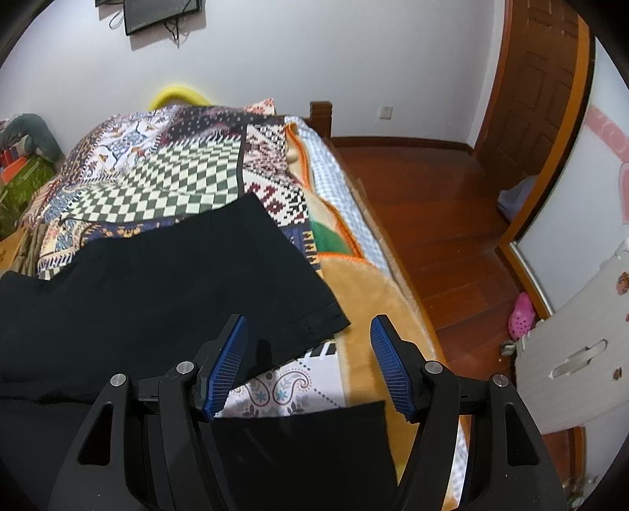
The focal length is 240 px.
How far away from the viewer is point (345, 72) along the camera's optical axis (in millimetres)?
1052

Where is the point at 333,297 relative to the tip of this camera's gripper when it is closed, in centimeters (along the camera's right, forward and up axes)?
(1.7, 3.8, 1.2)

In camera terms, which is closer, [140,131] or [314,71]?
[140,131]

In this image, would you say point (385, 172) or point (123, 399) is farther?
point (385, 172)

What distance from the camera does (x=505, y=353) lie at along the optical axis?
59.2 cm

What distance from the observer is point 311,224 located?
0.24m

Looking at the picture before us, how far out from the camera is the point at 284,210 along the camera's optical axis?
24.6 cm

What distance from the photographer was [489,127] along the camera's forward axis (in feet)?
3.96

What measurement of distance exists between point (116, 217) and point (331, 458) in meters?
0.33

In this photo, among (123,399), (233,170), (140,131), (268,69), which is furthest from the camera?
(268,69)

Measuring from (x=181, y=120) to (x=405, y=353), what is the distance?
551 mm

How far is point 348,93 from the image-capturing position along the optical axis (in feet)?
3.83

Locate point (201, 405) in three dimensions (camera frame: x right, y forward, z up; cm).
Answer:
(-3.2, 5.9, -4.4)

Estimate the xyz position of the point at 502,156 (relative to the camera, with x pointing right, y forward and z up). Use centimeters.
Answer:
(138.8, 118.5, 74.6)

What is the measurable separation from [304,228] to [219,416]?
17.3cm

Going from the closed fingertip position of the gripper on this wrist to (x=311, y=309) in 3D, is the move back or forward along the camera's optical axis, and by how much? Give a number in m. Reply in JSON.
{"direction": "forward", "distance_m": 0.034}

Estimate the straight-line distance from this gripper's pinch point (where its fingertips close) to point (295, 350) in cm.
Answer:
3.0

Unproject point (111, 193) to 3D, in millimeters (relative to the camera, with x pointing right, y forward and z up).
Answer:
(-271, 247, 95)

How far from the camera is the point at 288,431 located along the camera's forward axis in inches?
4.72

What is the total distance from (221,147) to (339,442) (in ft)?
1.27

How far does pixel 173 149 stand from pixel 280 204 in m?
0.25

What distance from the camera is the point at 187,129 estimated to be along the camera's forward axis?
371 millimetres

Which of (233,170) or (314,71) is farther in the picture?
(314,71)

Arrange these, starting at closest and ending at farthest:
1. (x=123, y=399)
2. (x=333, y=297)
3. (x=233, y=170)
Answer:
(x=123, y=399) < (x=333, y=297) < (x=233, y=170)

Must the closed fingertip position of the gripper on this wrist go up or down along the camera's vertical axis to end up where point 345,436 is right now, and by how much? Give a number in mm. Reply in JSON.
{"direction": "down", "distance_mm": 70}

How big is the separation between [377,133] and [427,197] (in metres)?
0.61

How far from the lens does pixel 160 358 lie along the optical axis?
13.5 centimetres
